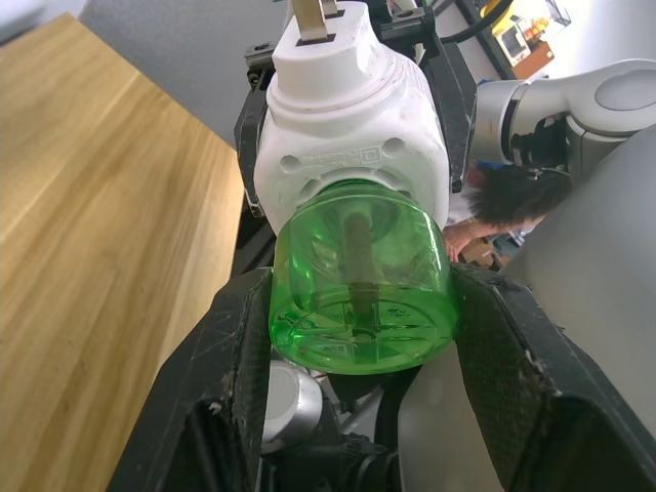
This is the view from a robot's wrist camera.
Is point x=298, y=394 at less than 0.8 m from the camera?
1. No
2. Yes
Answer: 2. Yes
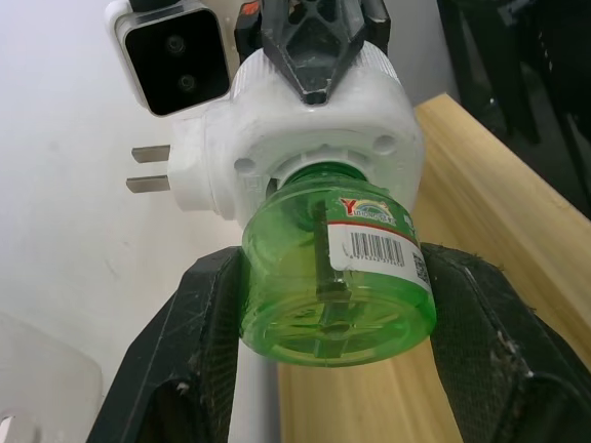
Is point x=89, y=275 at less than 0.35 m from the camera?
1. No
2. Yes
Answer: 2. Yes
